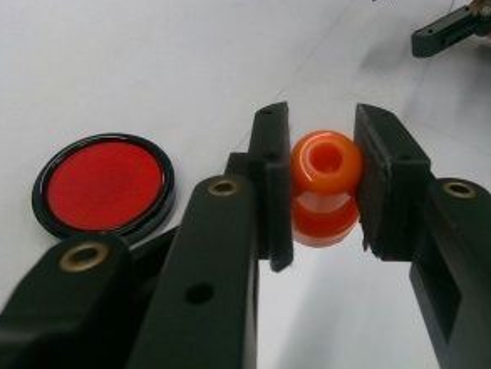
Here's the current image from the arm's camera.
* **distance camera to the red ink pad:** 8 in
